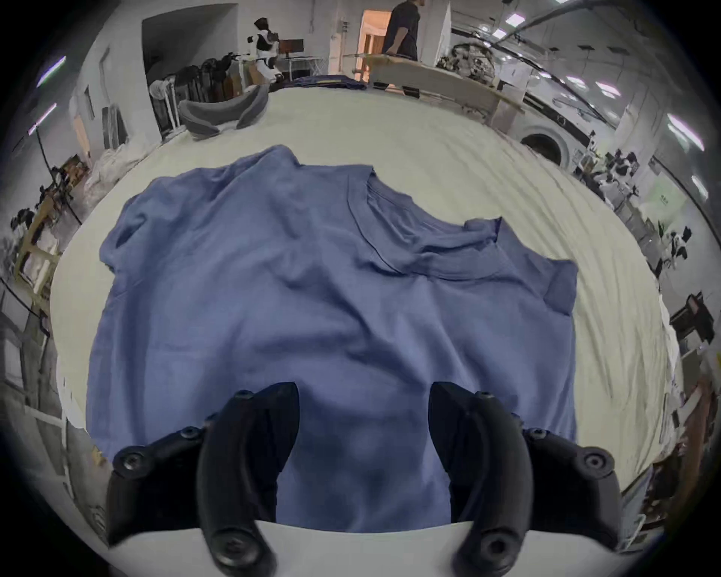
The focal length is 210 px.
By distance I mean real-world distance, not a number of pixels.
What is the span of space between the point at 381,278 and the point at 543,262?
0.198 metres

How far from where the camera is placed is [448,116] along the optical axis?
1.540 ft

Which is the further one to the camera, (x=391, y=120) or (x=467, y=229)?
(x=391, y=120)

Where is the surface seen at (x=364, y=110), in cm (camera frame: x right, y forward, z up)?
(0.8, 34.4, 37.2)

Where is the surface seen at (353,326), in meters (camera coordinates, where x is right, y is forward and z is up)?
(-0.004, 0.130, -0.023)

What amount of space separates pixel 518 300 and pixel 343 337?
0.508 feet

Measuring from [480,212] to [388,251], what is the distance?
135 millimetres

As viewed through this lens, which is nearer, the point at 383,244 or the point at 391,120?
the point at 383,244

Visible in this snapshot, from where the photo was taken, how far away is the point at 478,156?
0.303m

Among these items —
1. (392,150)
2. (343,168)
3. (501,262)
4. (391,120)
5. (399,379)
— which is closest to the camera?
(399,379)

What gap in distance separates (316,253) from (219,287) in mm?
75

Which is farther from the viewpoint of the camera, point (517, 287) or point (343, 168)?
point (343, 168)

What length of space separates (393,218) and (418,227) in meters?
0.023

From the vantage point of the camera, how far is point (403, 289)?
0.485ft

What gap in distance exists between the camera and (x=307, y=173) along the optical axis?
0.619 ft

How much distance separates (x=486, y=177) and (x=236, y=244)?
33.7cm

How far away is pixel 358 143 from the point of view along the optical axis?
245 millimetres

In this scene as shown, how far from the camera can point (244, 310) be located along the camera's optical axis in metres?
0.126

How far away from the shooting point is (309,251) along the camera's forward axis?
5.89 inches

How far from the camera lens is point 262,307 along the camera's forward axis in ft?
0.421

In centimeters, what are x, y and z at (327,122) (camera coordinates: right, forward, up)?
(-5.6, 28.2, 27.7)

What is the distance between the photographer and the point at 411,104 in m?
0.463

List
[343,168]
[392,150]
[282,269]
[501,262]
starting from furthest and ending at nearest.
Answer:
[392,150] > [343,168] > [501,262] > [282,269]
